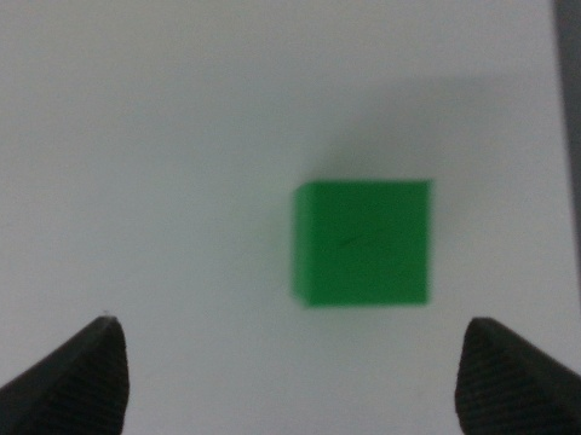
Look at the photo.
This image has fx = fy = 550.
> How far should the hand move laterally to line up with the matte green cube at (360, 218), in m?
0.032 m to the right.
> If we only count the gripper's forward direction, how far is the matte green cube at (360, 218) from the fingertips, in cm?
~10.1 cm.
